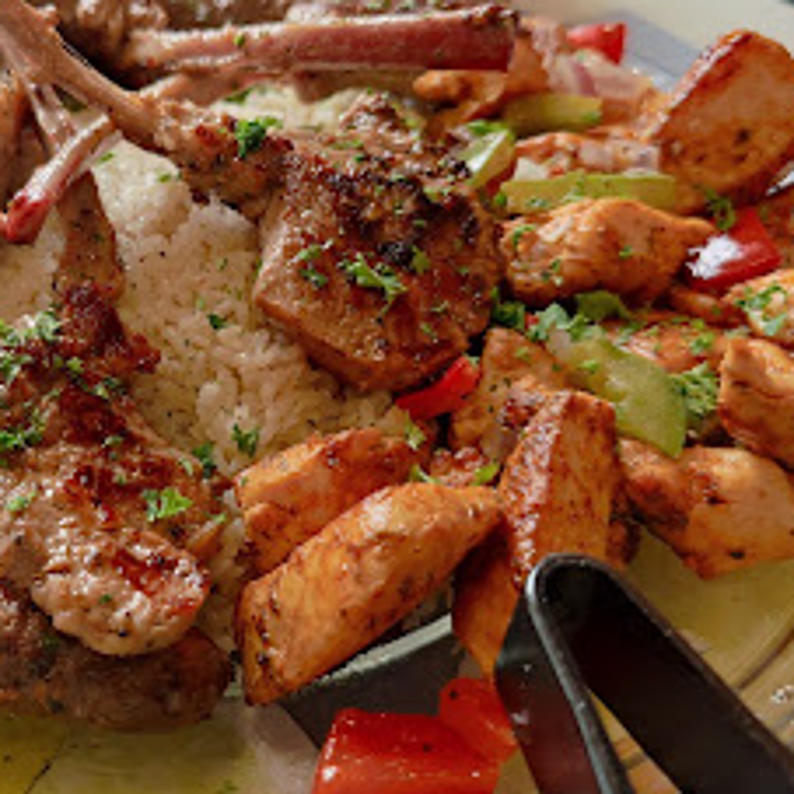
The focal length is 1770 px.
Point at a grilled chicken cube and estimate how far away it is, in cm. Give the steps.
Position in the image: (543, 515)
Opposite edges: (470, 652), (606, 403)
Size in the image = sqrt((606 - 470)^2 + (652 - 403)^2) = 284 px
Physical size: about 5.7 cm
Distance from the camera = focal length * physical size / size in the image = 1770 * 5.7 / 284 = 35.5 cm
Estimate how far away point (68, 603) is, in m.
0.349
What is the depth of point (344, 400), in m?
0.424
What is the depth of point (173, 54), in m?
0.489
